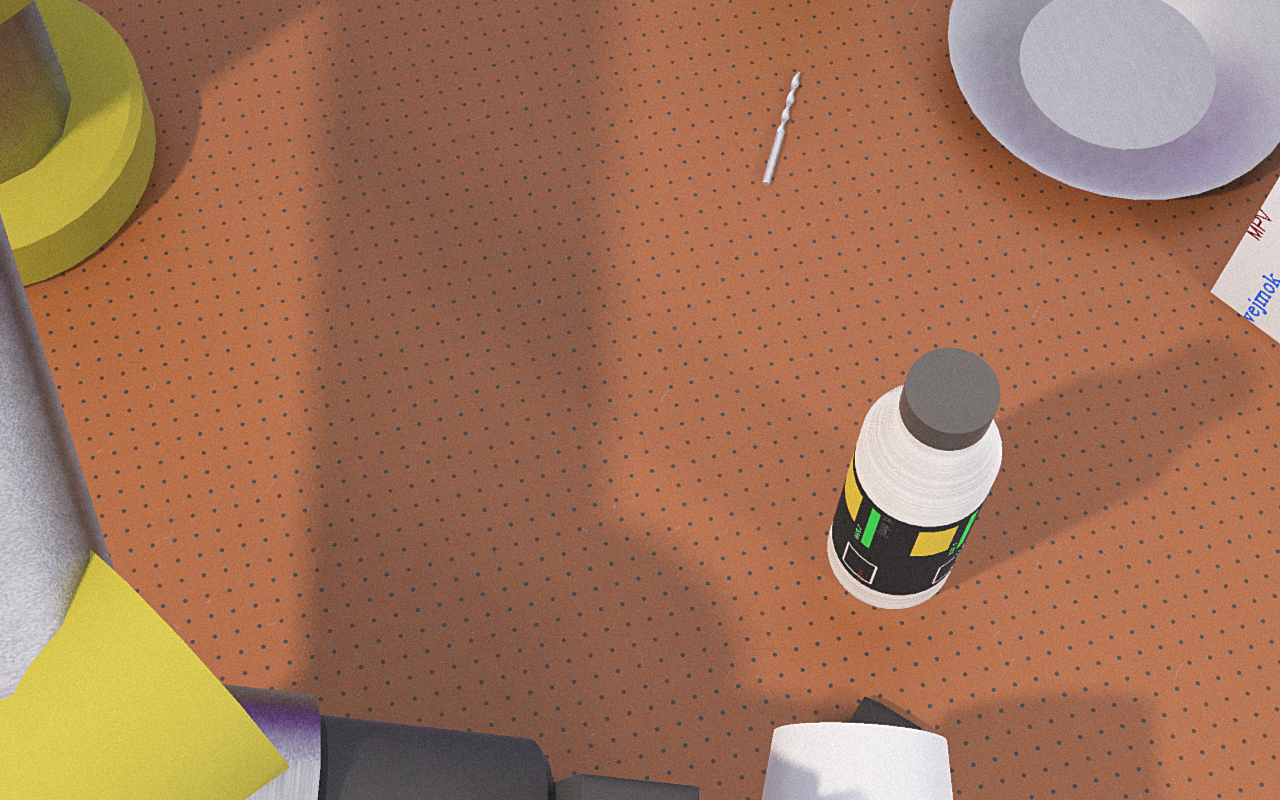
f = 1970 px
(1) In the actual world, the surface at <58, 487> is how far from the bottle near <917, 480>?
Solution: 27.0 centimetres.
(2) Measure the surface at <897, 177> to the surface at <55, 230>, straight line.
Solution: 33.5 centimetres.
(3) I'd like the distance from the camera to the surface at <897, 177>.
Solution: 81.2 centimetres.
